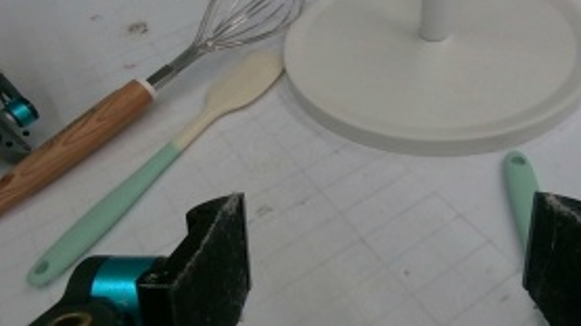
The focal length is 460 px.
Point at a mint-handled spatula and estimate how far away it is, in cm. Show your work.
Location: (253, 76)
Opposite edges: (28, 277), (276, 54)
Apparent size = √((276 - 28)² + (277 - 54)²) = 334 px
Actual size ≈ 20.7 cm
Distance from the camera = focal length · actual size / apparent size = 460 · 20.7 / 334 = 28.5 cm
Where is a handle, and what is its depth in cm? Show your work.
Location: (101, 122)
Opposite edges: (52, 137), (73, 165)
Apparent size = √((73 - 52)² + (165 - 137)²) = 35 px
Actual size ≈ 2.0 cm
Distance from the camera = focal length · actual size / apparent size = 460 · 2.0 / 35 = 26.3 cm
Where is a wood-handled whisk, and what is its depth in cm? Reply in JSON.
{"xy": [256, 5], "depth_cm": 37.8}
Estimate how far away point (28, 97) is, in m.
0.331
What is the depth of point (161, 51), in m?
0.350
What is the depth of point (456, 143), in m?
0.246
